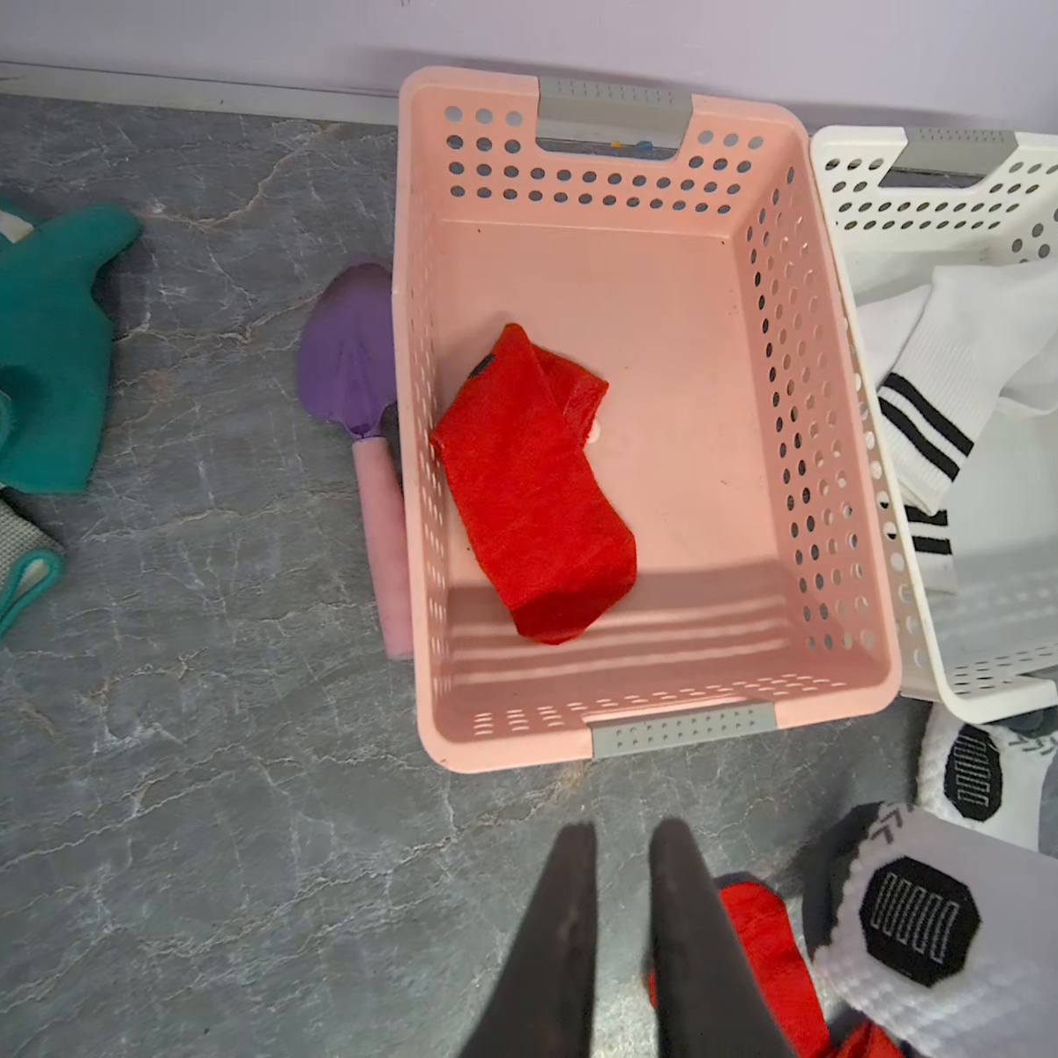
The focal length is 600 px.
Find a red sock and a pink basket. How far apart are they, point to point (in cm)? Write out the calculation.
Red sock: pixel (548, 534), depth ~ 30.5 cm
Pink basket: pixel (660, 270), depth ~ 37.7 cm
Difference across the image ~ 16.8 cm
Depth difference = 37.7 - 30.5 = 7.2 cm
Total distance = sqrt(difference across the image**2 + depth difference**2) = sqrt(16.8**2 + 7.2**2) = 18.3 cm
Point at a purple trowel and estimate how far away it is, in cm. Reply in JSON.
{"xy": [349, 391], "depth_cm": 30.2}
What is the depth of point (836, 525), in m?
0.304
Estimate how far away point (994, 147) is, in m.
0.353
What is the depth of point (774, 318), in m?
0.351
